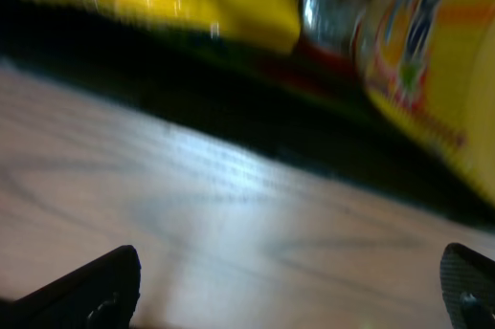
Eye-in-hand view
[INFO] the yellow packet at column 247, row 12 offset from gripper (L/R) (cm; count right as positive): -1.2
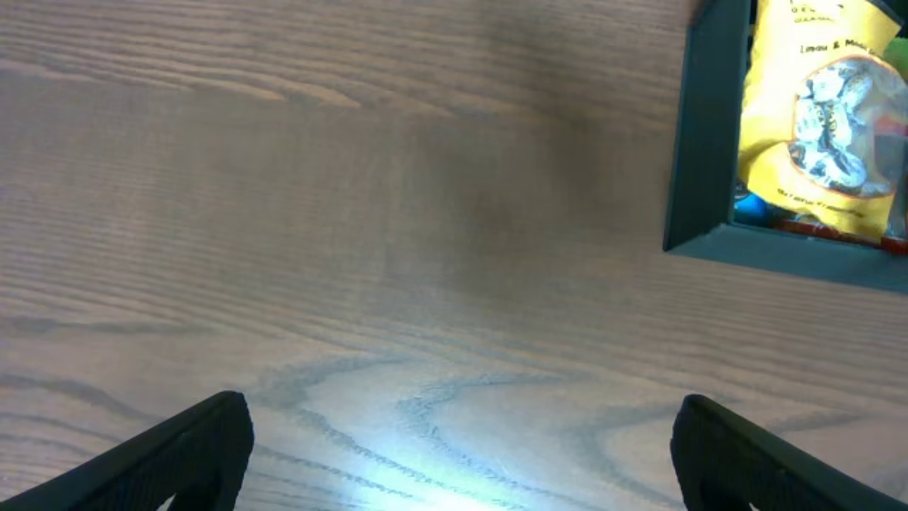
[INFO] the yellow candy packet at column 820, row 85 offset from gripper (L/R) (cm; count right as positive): 20.9
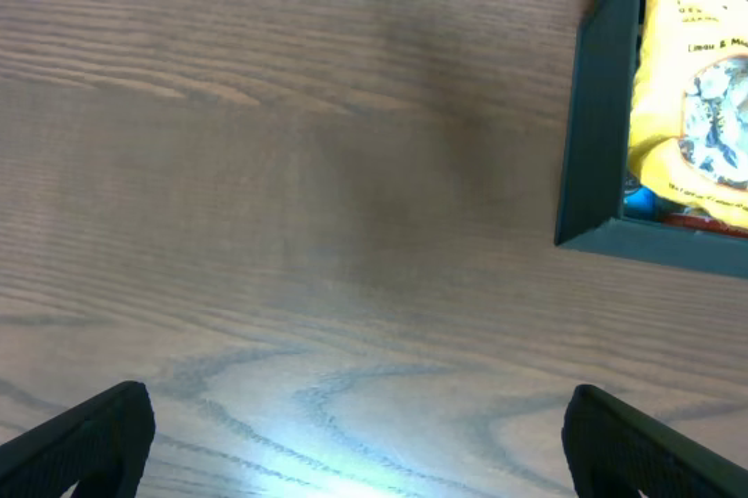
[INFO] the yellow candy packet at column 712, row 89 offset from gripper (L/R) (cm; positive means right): 21.1
